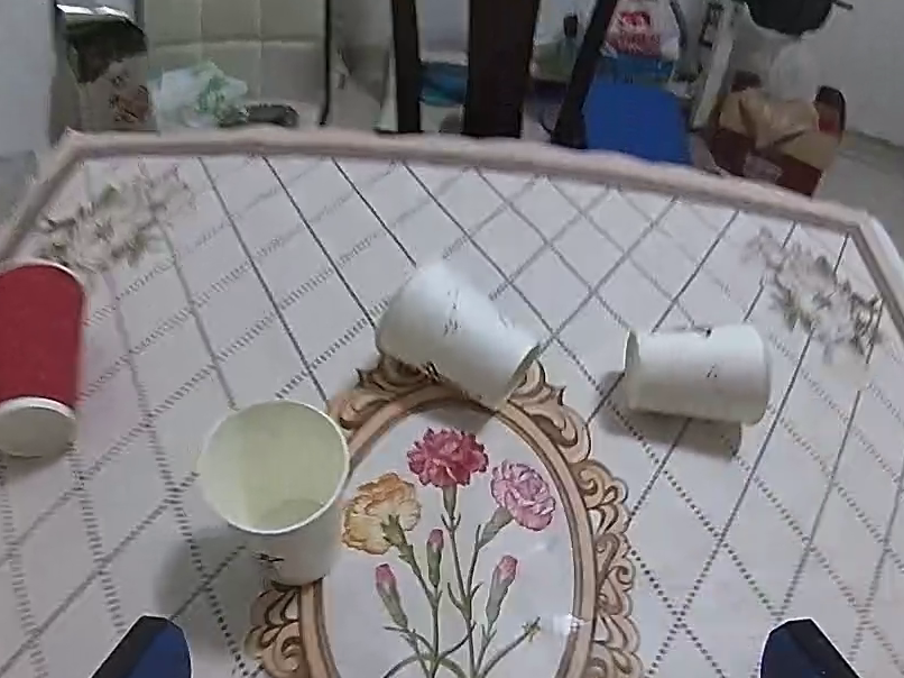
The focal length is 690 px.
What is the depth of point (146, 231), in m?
0.535
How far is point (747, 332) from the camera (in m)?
0.431
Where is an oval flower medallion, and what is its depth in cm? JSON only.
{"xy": [467, 619], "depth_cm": 37.0}
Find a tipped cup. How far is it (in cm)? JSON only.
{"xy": [458, 333], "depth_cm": 42.1}
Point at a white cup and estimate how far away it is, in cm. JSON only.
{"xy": [278, 501], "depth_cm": 33.1}
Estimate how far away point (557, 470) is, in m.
0.435
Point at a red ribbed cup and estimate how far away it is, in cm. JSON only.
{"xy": [33, 357], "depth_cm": 36.7}
